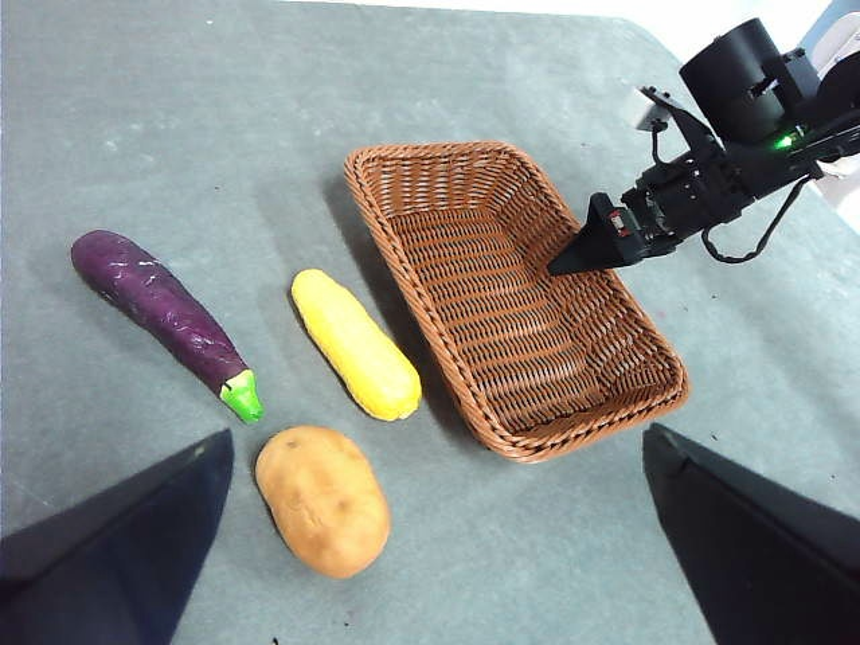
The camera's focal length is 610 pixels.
**Question:** What's the biggest dimension of the eggplant in inches?
**Answer:** About 6.1in.

**Question:** Please tell me the depth of the potato as seen from the camera. [inches]
**Answer:** Approximately 13.0in.

**Question:** Judging by the image, how wide do you think the eggplant is in inches?
**Answer:** Approximately 1.3in.

**Question:** From this photo, how wide is the corn in inches?
**Answer:** I'd say 1.8in.

**Question:** How far does the camera sit from the corn in inches?
**Answer:** Roughly 16.6in.

**Question:** Can you tell how far the eggplant is from the camera in inches?
**Answer:** That's 15.3in.

